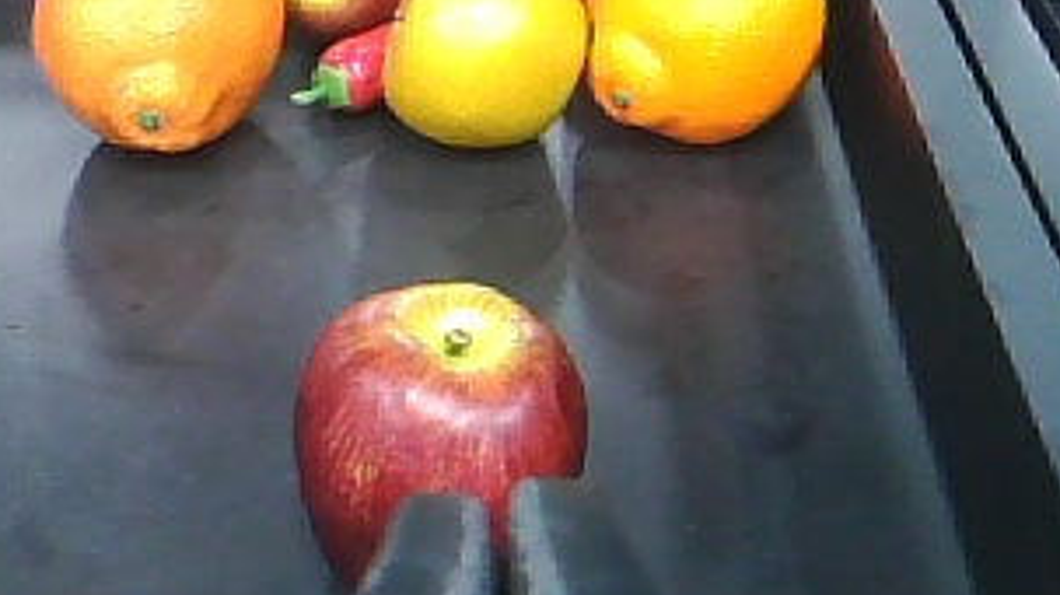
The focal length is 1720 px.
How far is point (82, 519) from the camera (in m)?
0.49
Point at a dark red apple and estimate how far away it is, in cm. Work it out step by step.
Pixel: (435, 386)
Edge pixels: (295, 458), (579, 372)
Span in pixels = √((579 - 295)² + (458 - 372)²) = 297 px
True span ≈ 7.6 cm
Depth = focal length · true span / span in pixels = 1720 · 7.6 / 297 = 44.0 cm
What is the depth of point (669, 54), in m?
0.65
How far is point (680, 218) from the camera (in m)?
0.64
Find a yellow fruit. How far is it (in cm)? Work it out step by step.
Pixel: (488, 43)
Edge pixels: (399, 21), (578, 68)
Span in pixels = √((578 - 399)² + (68 - 21)²) = 185 px
True span ≈ 7.0 cm
Depth = focal length · true span / span in pixels = 1720 · 7.0 / 185 = 65.1 cm
